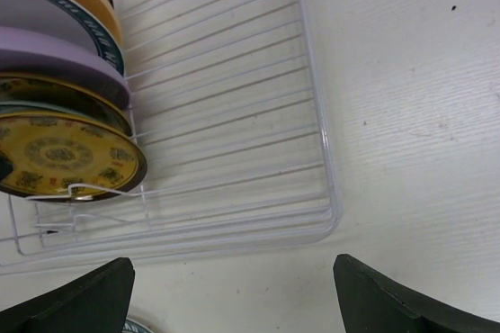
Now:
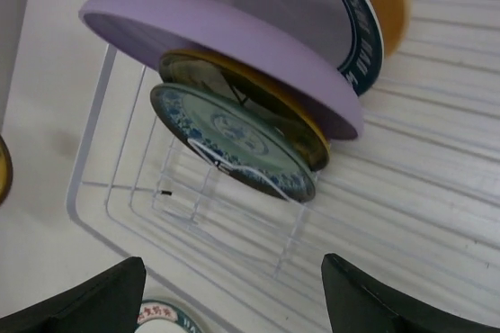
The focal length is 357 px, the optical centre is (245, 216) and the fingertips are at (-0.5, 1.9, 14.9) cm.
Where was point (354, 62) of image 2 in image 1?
[99, 42]
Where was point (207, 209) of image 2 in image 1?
[86, 225]
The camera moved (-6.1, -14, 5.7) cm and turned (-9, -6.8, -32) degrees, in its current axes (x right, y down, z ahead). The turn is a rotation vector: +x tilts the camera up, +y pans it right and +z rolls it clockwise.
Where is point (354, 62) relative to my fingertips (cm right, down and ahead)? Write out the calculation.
Match in image 1: (99, 42)
Lens distortion: small
Corrected for the turn = (99, 42) rotated by (9, 6.8, 32) degrees = (269, -72)
Disparity in y = -72 - 62 = -134 px
Pixels from centre = -72 - 216 = -288 px
Depth = (focal length * move down - pixels from centre * move ahead) / disparity = (357 * (-14) - (-288) * 5.7) / (-134) = (-4998 - (-1641.6)) / (-134) = -3356.4 / (-134) = 25.0 cm
Right of the camera ≈ 7.8 cm
Down from the camera ≈ -11.0 cm
Offset = (right, down, depth) - fingertips = (7.8, -11.0, 25.0) - (-0.5, 1.9, 14.9) = (8.3, -12.9, 10.1) cm
Between the fingers? no
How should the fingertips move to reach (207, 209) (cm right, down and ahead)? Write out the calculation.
Match in image 1: (86, 225)
Lens distortion: small
Corrected for the turn = (86, 225) rotated by (9, 6.8, 32) degrees = (163, 99)
Disparity in y = 99 - 209 = -110 px
Pixels from centre = 99 - 216 = -117 px
Depth = (focal length * move down - pixels from centre * move ahead) / disparity = (357 * (-14) - (-117) * 5.7) / (-110) = (-4998 - (-666.9)) / (-110) = -4331.1 / (-110) = 39.4 cm
Right of the camera = (x - centre x) * depth / focal length = (207 - 245) * 39.4 / 357 = -4.2 cm
Down from the camera = (y - centre y) * depth / focal length = (209 - 216) * 39.4 / 357 = -0.8 cm
Offset = (right, down, depth) - fingertips = (-4.2, -0.8, 39.4) - (-0.5, 1.9, 14.9) = (-3.7, -2.7, 24.5) cm
Between the fingers? no
